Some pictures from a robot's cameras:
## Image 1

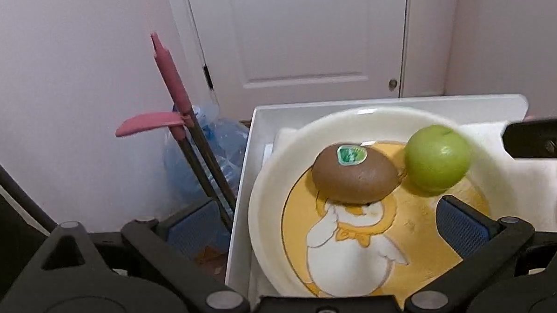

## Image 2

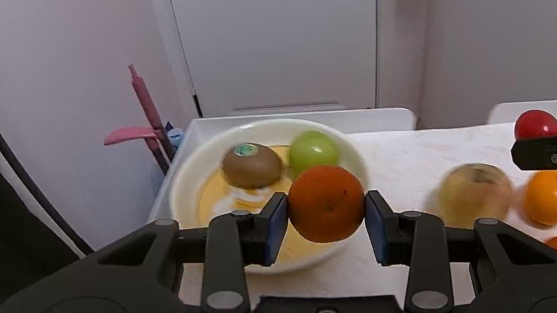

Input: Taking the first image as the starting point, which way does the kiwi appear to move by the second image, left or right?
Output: Left.
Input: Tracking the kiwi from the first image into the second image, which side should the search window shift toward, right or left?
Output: Left.
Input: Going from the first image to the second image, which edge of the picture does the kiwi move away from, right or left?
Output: Right.
